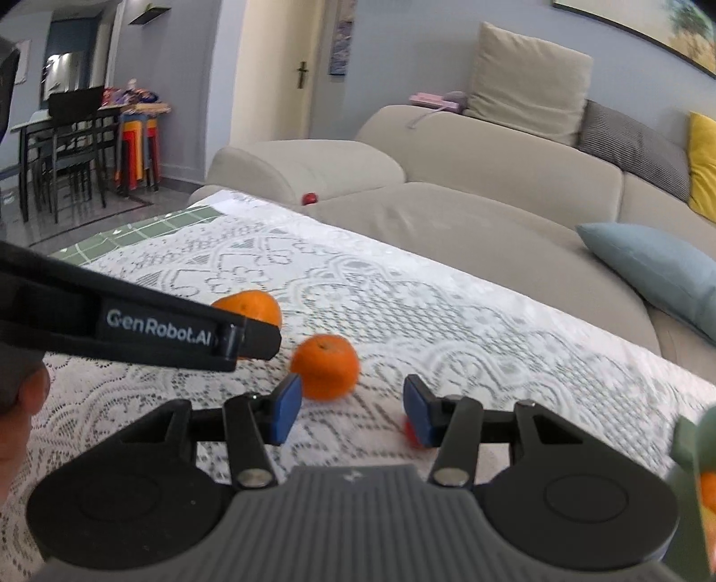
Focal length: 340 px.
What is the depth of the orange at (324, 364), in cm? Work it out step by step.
Real size ≈ 4.1 cm
Opposite edges: (310, 337), (342, 396)
Apparent size = √((342 - 310)² + (396 - 337)²) = 67 px
Depth = focal length × real size / apparent size = 340 × 4.1 / 67 = 20.8 cm
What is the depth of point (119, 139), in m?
1.860
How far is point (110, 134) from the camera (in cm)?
222.1
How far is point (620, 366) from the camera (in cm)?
27.7
